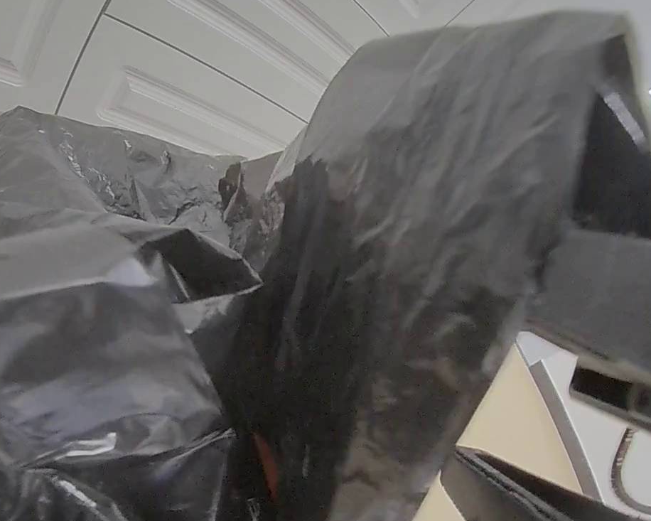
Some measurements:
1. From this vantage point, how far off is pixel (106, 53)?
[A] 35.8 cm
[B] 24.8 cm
A
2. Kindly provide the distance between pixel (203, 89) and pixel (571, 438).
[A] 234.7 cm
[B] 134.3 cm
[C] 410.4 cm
A
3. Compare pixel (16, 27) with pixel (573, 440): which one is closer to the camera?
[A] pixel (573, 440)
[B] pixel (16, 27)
B
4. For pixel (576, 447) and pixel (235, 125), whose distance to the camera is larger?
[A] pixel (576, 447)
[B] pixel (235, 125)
A
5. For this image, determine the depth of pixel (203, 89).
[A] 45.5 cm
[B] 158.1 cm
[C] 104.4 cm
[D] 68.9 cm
A
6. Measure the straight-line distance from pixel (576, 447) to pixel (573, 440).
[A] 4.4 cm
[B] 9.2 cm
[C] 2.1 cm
A
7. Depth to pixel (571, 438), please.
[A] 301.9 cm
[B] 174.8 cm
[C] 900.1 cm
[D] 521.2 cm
B
